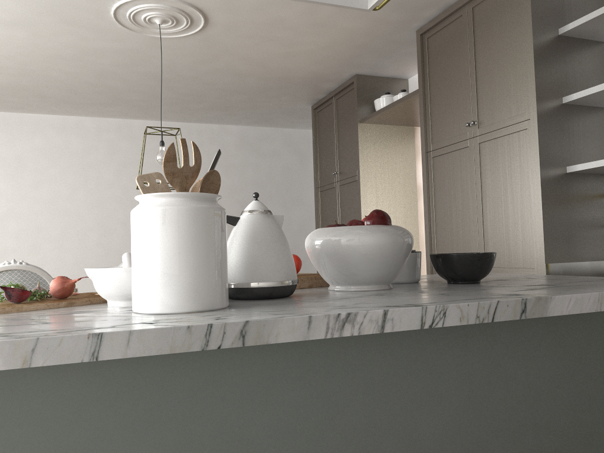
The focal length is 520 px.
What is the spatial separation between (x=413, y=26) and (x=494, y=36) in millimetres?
769

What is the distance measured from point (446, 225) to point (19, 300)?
113 inches

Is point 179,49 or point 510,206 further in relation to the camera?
point 179,49

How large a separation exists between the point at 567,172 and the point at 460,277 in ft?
5.79

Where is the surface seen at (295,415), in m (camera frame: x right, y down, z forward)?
(-0.01, 0.32, 0.88)

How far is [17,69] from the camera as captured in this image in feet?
13.9

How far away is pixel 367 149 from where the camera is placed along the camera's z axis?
4610mm

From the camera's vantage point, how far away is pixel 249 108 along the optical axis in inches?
221

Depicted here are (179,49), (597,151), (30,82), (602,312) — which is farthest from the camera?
(30,82)

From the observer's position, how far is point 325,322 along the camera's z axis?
2.67 ft

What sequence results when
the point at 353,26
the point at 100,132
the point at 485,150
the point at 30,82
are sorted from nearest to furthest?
1. the point at 485,150
2. the point at 353,26
3. the point at 30,82
4. the point at 100,132

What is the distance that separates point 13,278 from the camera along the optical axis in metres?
2.22

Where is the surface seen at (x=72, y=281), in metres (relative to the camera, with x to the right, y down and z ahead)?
(-0.50, 0.12, 1.14)

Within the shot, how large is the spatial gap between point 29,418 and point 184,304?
0.91ft

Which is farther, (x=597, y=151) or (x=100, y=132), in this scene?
(x=100, y=132)

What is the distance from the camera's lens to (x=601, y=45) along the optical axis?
9.56ft

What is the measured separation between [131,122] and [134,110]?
39 cm

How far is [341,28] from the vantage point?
3665 mm

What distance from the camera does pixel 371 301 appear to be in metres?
1.00

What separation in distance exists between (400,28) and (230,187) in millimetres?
3150

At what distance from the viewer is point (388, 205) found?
15.3 ft

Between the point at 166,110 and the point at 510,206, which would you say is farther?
the point at 166,110

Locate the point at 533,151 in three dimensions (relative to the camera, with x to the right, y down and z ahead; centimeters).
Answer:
(121, -39, 274)
